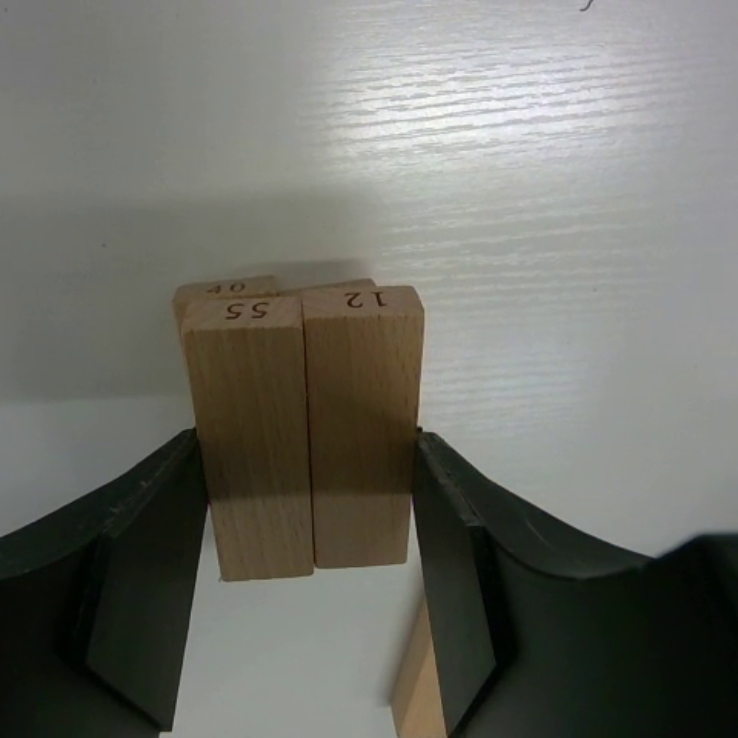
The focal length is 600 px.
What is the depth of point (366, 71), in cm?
13.6
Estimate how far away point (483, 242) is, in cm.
15.5
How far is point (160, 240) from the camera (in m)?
0.147
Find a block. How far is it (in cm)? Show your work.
Position in the image: (243, 345)
Edge pixels: (200, 442), (306, 434)
Size in pixels = √((306 − 200)² + (442 − 434)²) = 106 px
True size ≈ 2.4 cm
Distance = focal length × true size ÷ size in pixels = 600 × 2.4 ÷ 106 = 13.6 cm
